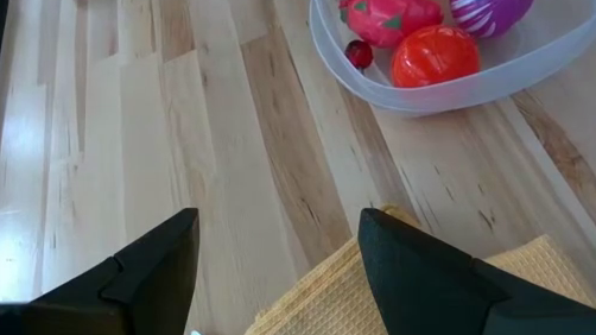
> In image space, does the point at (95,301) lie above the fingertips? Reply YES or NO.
NO
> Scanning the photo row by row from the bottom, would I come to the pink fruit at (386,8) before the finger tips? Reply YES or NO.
NO
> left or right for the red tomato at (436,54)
right
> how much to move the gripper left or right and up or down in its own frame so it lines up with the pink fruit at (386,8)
right 8.6 centimeters and up 6.5 centimeters
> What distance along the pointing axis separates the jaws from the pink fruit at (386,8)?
approx. 20.0 centimeters
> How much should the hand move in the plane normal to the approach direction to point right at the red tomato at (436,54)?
right 10.9 centimeters and up 3.6 centimeters
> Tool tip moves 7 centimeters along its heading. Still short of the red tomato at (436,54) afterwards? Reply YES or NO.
YES
